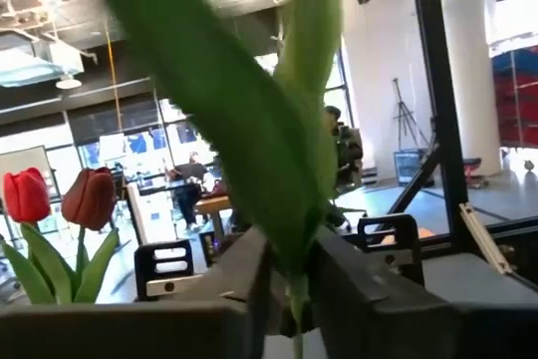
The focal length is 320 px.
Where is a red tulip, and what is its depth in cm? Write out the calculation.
Position in the image: (24, 184)
Edge pixels: (21, 172), (32, 222)
Size in the image = sqrt((32 - 21)^2 + (222 - 172)^2) = 51 px
Actual size: about 4.3 cm
Distance = focal length * actual size / size in the image = 320 * 4.3 / 51 = 27.0 cm
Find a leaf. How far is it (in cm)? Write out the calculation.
Position in the image: (52, 262)
Edge pixels: (33, 227), (71, 298)
Size in the image = sqrt((71 - 33)^2 + (298 - 227)^2) = 81 px
Actual size: about 6.7 cm
Distance = focal length * actual size / size in the image = 320 * 6.7 / 81 = 26.5 cm
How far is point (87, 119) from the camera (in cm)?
458.8
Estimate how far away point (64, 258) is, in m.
0.261
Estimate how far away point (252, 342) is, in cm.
6.5
